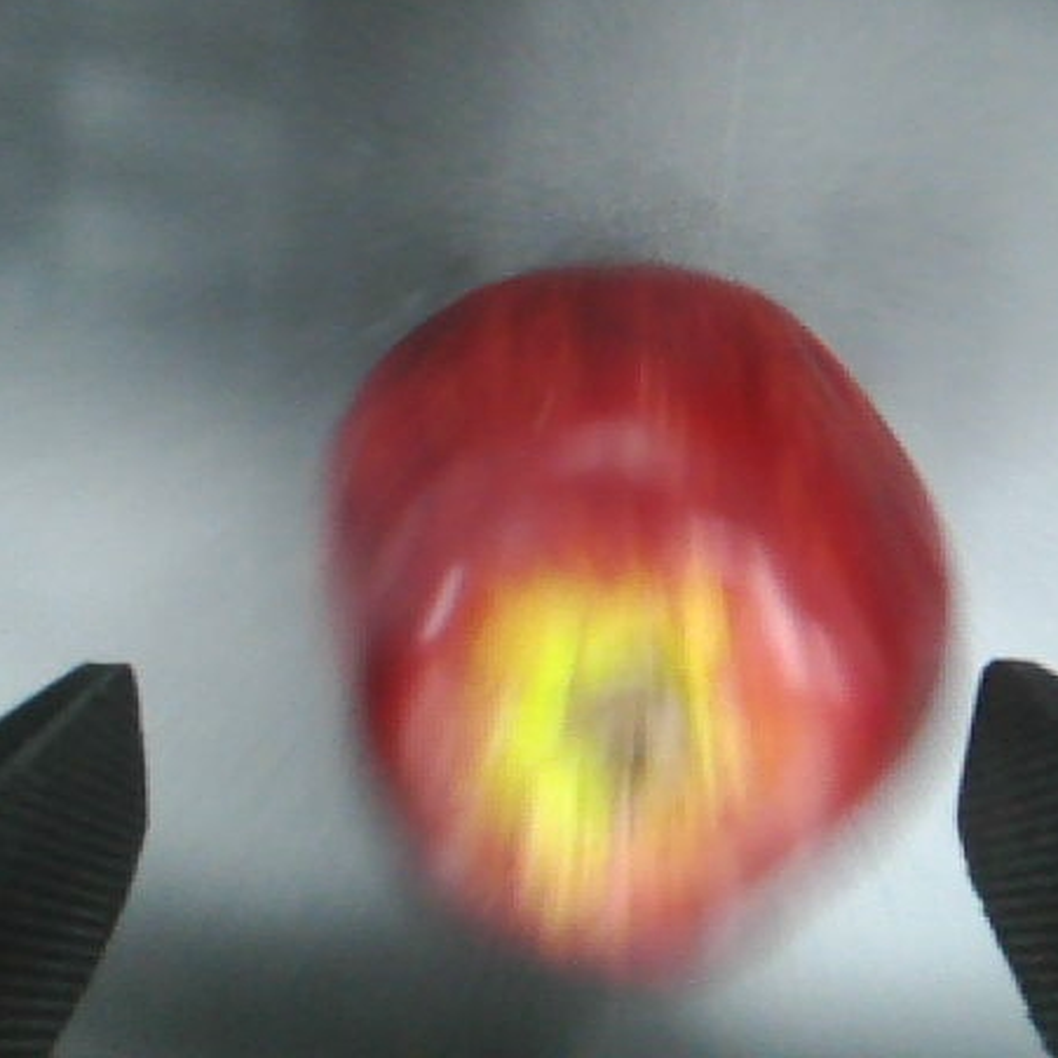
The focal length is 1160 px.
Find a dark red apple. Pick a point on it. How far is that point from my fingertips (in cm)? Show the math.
Where the fingertips would meet: at (561, 750), depth: about 12.0 cm
Dark red apple: at (643, 582), depth: about 11.8 cm
Ahead = object depth - fingertip depth = 11.8 - 12.0 = -0.2 cm
Right of the fingertips: about 0.8 cm
Down from the fingertips: about -1.8 cm
Straight-line distance = sqrt(ahead^2 + right^2 + down^2) = sqrt((-0.2)^2 + 0.8^2 + (-1.8)^2) = 2.0 cm
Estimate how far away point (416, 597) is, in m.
0.123
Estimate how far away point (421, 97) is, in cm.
16.6
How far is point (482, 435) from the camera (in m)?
0.125
